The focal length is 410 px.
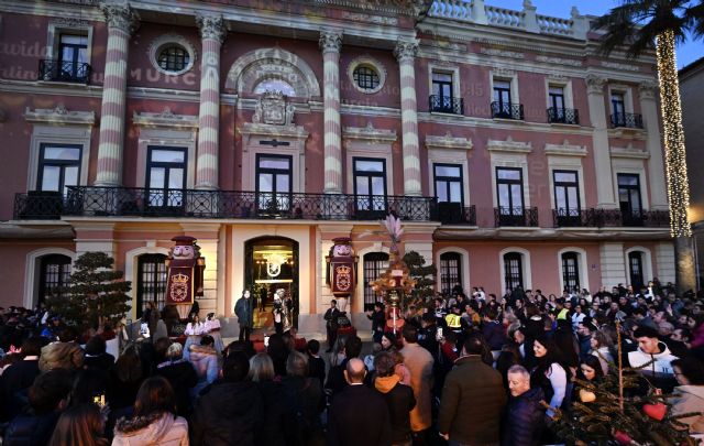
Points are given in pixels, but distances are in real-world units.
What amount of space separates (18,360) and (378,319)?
8143 mm

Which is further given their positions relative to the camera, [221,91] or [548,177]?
[548,177]

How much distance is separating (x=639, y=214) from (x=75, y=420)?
79.5 feet

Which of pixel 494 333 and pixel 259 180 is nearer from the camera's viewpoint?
pixel 494 333

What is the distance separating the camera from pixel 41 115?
1512 cm

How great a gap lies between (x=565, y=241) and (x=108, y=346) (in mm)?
19514

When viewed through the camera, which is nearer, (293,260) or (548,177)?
(293,260)

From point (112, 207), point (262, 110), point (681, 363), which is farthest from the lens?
point (262, 110)

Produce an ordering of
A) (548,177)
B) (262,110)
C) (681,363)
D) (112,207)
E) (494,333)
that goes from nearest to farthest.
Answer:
(681,363) → (494,333) → (112,207) → (262,110) → (548,177)

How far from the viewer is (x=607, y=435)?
9.25 feet

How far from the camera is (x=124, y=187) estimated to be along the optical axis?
14602mm

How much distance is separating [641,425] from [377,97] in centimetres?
1762

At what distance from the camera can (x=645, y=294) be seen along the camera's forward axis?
15.8 metres

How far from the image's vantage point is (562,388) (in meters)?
4.42

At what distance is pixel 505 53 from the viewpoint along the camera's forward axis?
66.7 feet

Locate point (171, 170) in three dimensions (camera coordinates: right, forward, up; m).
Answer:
(-7.18, 16.23, 2.09)

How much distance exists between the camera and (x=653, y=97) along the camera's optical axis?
2192cm

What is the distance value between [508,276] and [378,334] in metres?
12.4

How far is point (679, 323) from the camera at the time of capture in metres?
7.70

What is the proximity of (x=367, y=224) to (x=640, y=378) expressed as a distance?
1280cm

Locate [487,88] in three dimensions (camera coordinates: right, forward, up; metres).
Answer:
(6.66, 20.06, 6.58)

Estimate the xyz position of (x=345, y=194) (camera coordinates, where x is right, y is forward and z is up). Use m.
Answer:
(-0.25, 16.89, 1.18)

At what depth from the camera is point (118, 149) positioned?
15.0m
